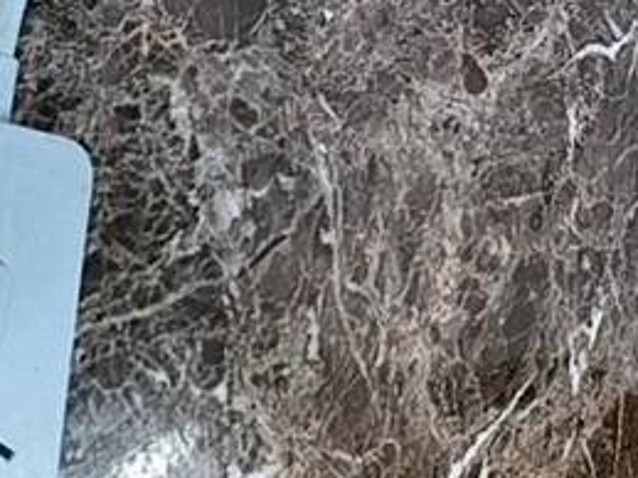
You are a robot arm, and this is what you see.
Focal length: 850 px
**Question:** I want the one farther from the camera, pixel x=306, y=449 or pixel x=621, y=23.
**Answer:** pixel x=621, y=23

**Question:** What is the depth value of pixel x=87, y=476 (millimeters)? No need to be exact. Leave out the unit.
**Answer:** 202

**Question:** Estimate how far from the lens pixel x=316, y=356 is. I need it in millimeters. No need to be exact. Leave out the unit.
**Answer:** 258

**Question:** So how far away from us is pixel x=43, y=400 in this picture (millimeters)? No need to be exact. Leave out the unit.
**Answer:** 166

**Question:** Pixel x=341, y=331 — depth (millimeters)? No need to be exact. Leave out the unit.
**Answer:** 266

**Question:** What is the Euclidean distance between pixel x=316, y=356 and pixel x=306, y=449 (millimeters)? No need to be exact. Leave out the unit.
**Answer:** 29

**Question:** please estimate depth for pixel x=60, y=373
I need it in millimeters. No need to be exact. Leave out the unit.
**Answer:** 169

